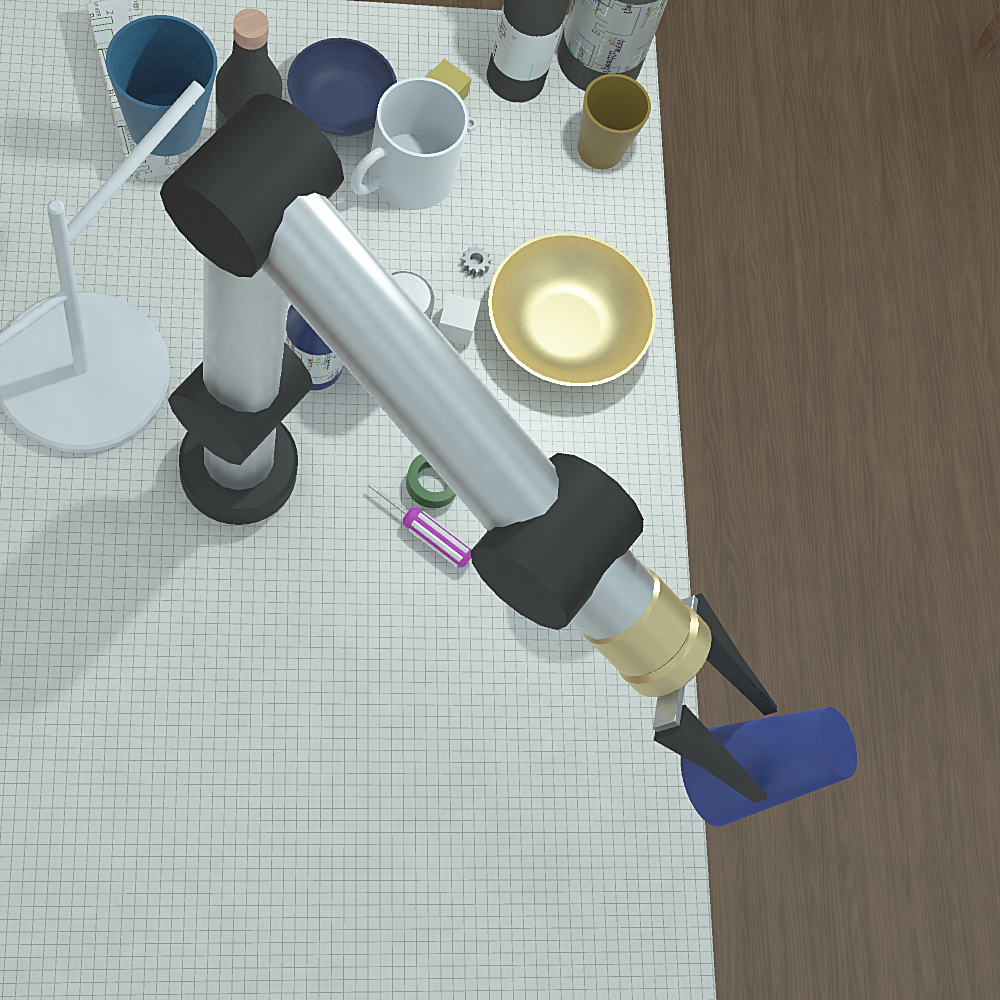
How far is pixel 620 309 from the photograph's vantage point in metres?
1.767

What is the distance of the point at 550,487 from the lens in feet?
3.919

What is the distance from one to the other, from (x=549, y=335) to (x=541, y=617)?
0.584 meters

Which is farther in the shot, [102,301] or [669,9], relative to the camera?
[669,9]

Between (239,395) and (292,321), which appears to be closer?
(239,395)

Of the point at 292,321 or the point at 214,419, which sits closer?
the point at 214,419

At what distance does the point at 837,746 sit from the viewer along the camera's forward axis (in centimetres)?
132.3

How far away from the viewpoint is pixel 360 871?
5.107ft

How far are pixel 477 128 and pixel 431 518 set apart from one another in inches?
16.72

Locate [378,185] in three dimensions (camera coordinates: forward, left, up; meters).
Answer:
(1.758, 0.117, 0.303)

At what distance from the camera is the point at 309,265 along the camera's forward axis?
3.801 feet

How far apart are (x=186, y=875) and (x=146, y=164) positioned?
66.7 cm

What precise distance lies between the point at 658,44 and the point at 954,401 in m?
0.671

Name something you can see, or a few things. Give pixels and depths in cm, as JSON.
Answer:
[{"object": "screwdriver", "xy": [433, 534], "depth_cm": 165.0}, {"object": "cup", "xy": [774, 762], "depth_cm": 132.3}]

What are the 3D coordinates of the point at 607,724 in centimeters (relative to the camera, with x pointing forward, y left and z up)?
(163.3, -9.6, -20.1)

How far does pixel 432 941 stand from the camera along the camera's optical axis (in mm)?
1545

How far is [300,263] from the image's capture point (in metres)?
1.158

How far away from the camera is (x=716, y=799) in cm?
135.0
